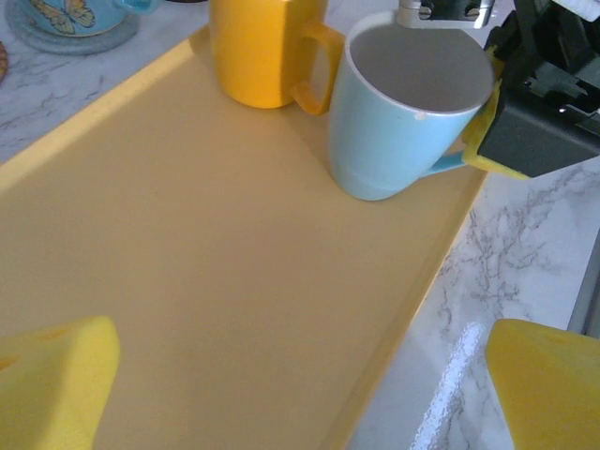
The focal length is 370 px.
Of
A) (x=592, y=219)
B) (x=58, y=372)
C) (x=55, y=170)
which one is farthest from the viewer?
(x=592, y=219)

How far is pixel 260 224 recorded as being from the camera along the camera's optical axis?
25.1cm

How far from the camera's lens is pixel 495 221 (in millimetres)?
282

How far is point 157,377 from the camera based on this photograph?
0.201 m

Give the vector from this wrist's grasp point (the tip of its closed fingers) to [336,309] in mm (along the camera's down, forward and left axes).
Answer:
(25, 136, -23)

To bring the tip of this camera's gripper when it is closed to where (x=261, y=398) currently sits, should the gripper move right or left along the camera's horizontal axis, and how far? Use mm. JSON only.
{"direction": "left", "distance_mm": 22}

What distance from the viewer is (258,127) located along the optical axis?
0.947 feet

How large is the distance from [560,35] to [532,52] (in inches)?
0.50

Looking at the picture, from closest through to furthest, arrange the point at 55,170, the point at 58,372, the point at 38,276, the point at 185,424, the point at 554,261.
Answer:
the point at 58,372, the point at 185,424, the point at 38,276, the point at 55,170, the point at 554,261

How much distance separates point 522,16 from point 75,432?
0.236 m

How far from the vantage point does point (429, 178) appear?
0.944 feet

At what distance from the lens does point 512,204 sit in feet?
0.957

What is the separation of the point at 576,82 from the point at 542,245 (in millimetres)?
155

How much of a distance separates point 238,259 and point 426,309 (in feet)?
0.420

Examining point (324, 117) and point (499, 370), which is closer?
point (499, 370)

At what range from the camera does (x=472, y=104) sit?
0.604ft

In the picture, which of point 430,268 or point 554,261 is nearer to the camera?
point 430,268

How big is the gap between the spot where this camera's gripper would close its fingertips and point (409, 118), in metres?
0.133

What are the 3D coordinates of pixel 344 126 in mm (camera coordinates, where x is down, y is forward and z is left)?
(-58, 220, -27)

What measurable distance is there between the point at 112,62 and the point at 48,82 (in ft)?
0.169

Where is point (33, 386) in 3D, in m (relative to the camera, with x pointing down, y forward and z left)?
(0.030, 0.068, 0.049)

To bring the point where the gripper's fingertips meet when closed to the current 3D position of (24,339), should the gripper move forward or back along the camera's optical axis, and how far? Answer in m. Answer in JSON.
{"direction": "back", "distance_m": 0.017}

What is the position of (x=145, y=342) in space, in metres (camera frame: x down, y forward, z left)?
(0.068, 0.208, 0.087)

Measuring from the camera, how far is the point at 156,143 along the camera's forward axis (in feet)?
0.883

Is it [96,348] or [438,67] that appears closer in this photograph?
[96,348]

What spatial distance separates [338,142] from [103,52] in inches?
8.79

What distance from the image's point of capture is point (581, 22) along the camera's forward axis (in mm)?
149
